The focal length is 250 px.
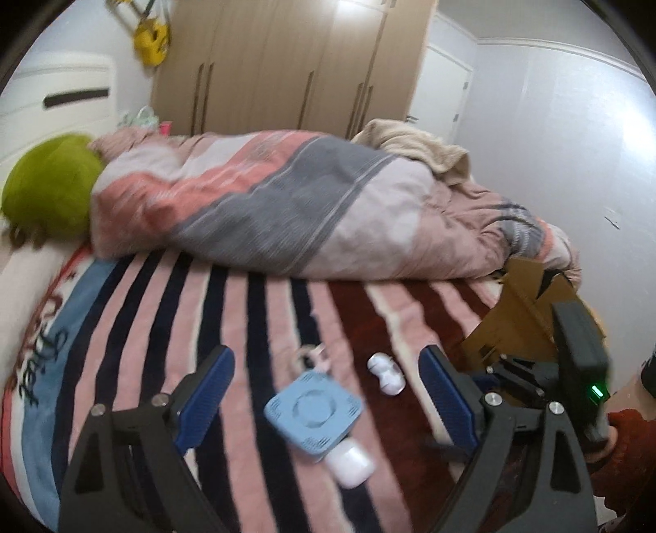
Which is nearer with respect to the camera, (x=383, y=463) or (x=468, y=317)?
(x=383, y=463)

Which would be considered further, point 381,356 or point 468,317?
point 468,317

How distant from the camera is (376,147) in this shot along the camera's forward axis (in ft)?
2.56

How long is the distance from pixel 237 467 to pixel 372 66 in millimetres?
2317

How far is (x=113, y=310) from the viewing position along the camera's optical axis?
27.5 centimetres

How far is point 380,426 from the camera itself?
0.25m

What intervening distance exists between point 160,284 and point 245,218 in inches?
7.15

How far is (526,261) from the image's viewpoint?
0.29m

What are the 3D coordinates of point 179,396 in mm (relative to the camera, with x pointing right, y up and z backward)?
(-53, -43, -72)

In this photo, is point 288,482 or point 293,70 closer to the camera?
point 288,482

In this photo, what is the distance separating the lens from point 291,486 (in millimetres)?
183

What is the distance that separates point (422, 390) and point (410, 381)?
0.072 ft

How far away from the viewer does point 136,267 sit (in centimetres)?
35.9

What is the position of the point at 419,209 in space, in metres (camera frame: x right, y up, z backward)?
(0.207, 0.153, -0.521)

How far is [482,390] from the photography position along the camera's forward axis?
18.9 centimetres

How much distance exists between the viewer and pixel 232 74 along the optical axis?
1.31m

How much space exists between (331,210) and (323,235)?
55mm

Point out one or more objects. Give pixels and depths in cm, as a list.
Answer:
- striped blanket (254, 311): 35.7 cm
- blue square box (313, 414): 22.5 cm
- white earbud case (351, 465): 20.1 cm
